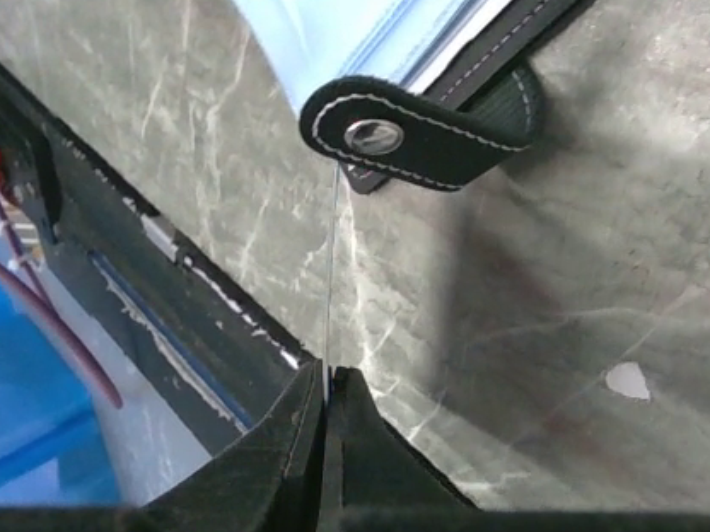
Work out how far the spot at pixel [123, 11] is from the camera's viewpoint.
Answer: 26.5 centimetres
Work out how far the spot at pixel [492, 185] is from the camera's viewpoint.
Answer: 15.7 centimetres
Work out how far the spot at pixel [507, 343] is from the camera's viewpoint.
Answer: 17.2 centimetres
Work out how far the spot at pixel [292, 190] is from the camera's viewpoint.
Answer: 22.2 centimetres
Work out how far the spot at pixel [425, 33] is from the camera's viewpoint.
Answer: 14.4 centimetres
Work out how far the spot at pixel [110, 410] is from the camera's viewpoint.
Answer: 51.7 centimetres
